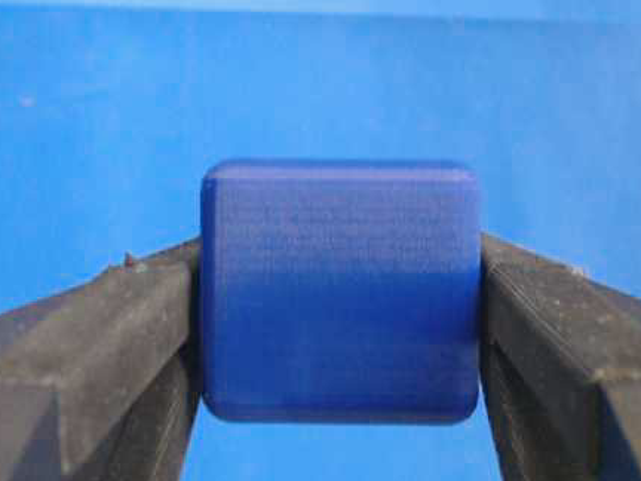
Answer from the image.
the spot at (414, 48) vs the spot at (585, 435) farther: the spot at (414, 48)
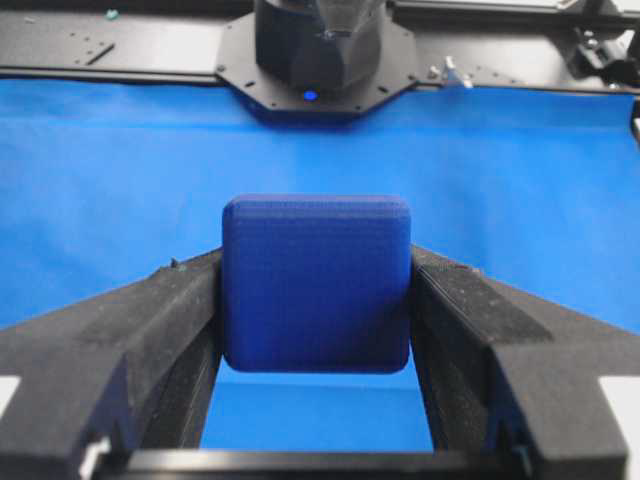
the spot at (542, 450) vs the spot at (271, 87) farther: the spot at (271, 87)
